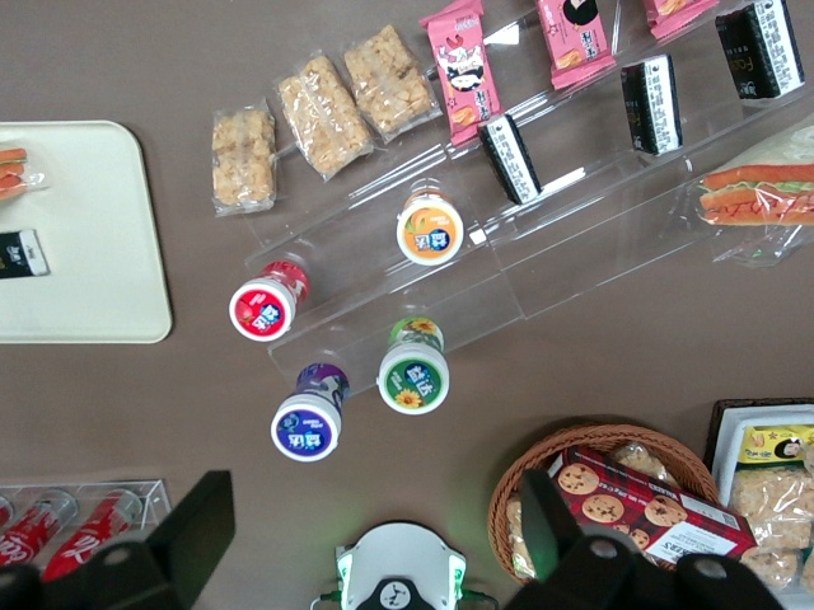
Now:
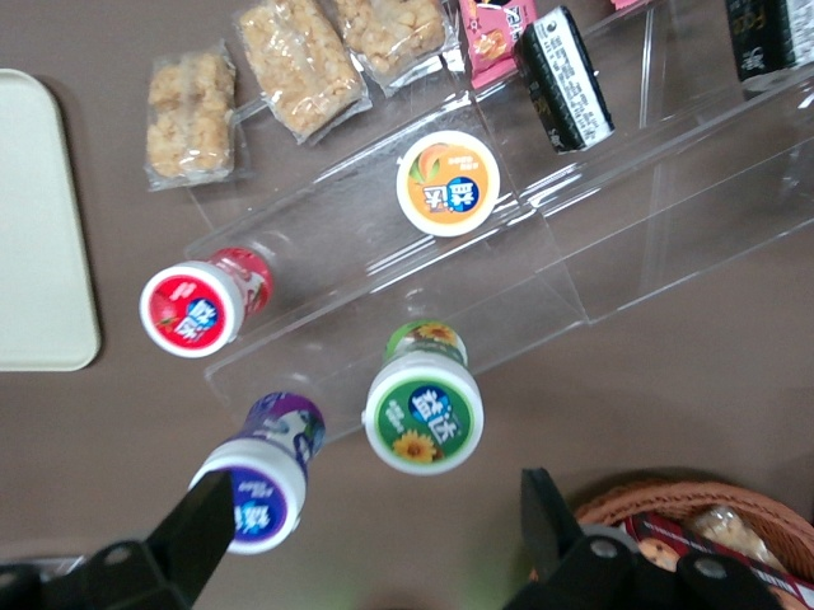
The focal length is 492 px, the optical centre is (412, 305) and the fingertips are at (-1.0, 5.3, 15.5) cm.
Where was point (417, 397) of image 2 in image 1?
[410, 370]
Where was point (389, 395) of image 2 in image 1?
[393, 368]
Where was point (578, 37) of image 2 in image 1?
[516, 133]
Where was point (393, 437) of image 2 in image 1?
[395, 393]
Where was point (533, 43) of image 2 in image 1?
[487, 137]
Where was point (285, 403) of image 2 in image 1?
[323, 370]
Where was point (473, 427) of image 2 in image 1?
[443, 387]
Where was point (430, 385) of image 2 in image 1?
[417, 363]
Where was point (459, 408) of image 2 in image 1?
[434, 376]
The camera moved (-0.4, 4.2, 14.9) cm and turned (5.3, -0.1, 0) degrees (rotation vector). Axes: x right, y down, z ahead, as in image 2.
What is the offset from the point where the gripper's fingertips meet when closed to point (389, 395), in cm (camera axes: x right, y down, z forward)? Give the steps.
Match in image 1: (393, 368)
Lens distortion: small
Without the rotation = (393, 368) rotated by (-5.3, 0.1, 0) degrees = (394, 415)
Parallax in y = 415 - 395 = 20 px
Pixels from centre = 415 - 305 = 110 px
Depth = (focal length * move down - pixels from centre * move ahead) / parallax = (492 * 4.2 - 110 * 14.9) / 20 = (2066.4 - 1639) / 20 = 427.4 / 20 = 21.4 cm
Right of the camera = (x - centre x) * depth / focal length = (389 - 412) * 21.4 / 492 = -1.0 cm
Down from the camera = (y - centre y) * depth / focal length = (395 - 305) * 21.4 / 492 = 3.9 cm
Offset = (right, down, depth) - fingertips = (-1.0, 3.9, 21.4) - (-1.0, 5.3, 15.5) = (0.0, -1.4, 5.9) cm
If I closed now, would that point be between the fingertips? no
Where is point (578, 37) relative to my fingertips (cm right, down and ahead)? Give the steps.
Match in image 1: (516, 133)
Lens distortion: small
Without the rotation = (516, 133) rotated by (-5.3, 0.1, 0) degrees = (514, 183)
Parallax in y = 183 - 37 = 146 px
Pixels from centre = 183 - 305 = -122 px
Depth = (focal length * move down - pixels from centre * move ahead) / parallax = (492 * 4.2 - (-122) * 14.9) / 146 = (2066.4 - (-1817.8)) / 146 = 3884.2 / 146 = 26.6 cm
Right of the camera: about 9.1 cm
Down from the camera: about -14.7 cm
Offset = (right, down, depth) - fingertips = (9.1, -14.7, 26.6) - (-1.0, 5.3, 15.5) = (10.1, -20.0, 11.1) cm
If I closed now, would that point be between the fingertips? no
